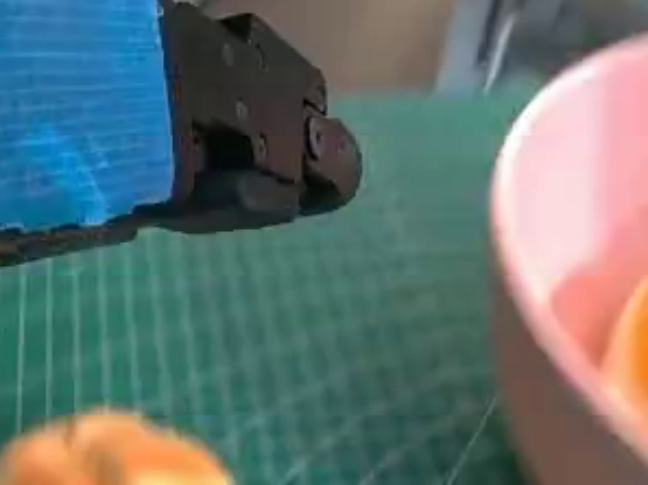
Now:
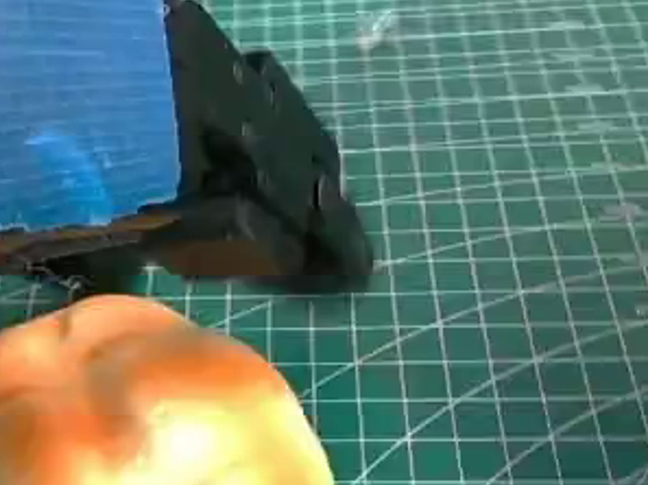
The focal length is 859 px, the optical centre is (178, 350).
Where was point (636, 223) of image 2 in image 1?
[434, 310]
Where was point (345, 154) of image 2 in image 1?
[234, 270]
